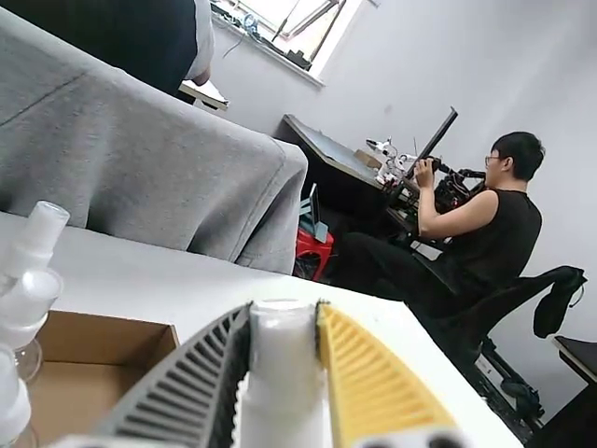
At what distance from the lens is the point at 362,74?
259.2 cm

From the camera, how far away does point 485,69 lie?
112.71 inches

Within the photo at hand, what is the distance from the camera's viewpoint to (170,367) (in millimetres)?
93

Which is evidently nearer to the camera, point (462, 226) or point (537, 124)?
point (462, 226)

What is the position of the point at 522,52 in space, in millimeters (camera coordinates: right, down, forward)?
(1564, -1156, 2873)

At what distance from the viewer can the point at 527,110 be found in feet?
9.40

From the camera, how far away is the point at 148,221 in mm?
532

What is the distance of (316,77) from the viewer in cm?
250.6

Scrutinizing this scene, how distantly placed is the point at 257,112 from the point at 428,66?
3.805 feet

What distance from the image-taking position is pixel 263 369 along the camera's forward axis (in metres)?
0.11

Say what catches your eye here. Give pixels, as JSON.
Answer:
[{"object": "grey sofa", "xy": [141, 178]}]

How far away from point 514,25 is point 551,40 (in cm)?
35.1

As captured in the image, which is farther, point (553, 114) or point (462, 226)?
point (553, 114)

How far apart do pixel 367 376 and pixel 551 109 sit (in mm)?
3204

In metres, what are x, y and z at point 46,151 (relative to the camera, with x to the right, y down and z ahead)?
(-0.255, -0.074, 0.439)

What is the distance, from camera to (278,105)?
250.9cm

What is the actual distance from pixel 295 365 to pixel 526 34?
337.0cm

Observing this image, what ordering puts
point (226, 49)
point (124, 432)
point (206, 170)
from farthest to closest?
1. point (226, 49)
2. point (206, 170)
3. point (124, 432)
